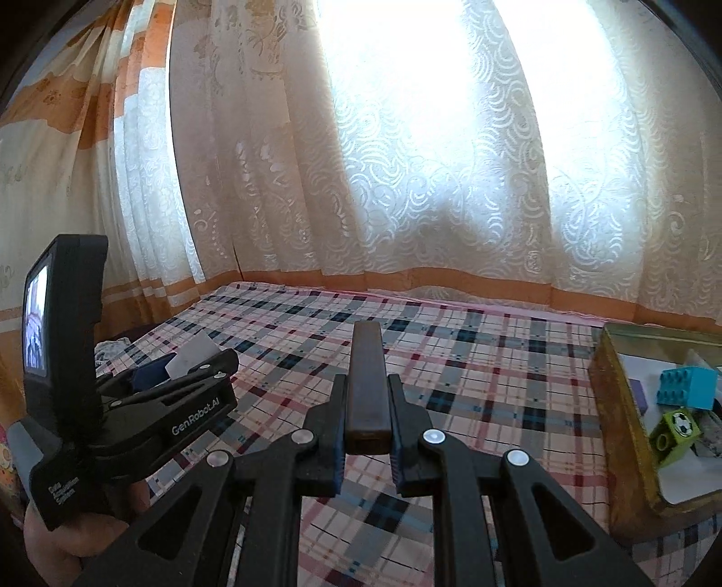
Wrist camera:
<question>Is it point column 525, row 439 or point column 471, row 179 that's farther from the camera?
A: point column 525, row 439 B: point column 471, row 179</question>
<answer>B</answer>
<question>Please determine how far apart point column 471, row 179 and point column 247, row 375 are.
A: 0.138 m B: 0.086 m C: 0.354 m D: 0.221 m</question>
<answer>C</answer>
<question>Find the distance between point column 354, row 485 and the camera.
A: 0.159 m B: 0.103 m C: 0.067 m D: 0.246 m</question>
<answer>A</answer>
<question>At what distance from the camera does point column 247, row 375 appear?
A: 0.501 m B: 0.283 m</question>
<answer>B</answer>
<question>dist point column 525, row 439 to point column 303, row 266?
A: 0.431 m B: 0.240 m C: 0.776 m</question>
<answer>A</answer>
<question>Camera-wise, point column 362, row 406 or point column 303, row 266, which is closer?
A: point column 362, row 406 B: point column 303, row 266</question>
<answer>A</answer>
<question>What is the distance between the camera and point column 260, row 249?
A: 1.601 m B: 2.838 m C: 0.510 m D: 0.903 m</question>
<answer>C</answer>
